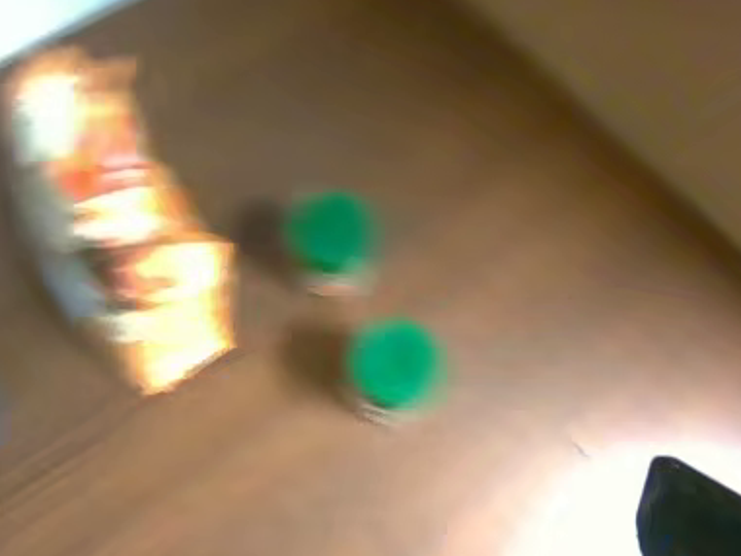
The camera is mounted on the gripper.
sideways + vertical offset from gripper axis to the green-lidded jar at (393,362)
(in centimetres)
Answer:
Right: 5.3 cm, down: 18.6 cm
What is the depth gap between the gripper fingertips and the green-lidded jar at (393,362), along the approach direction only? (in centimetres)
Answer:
31.4 cm
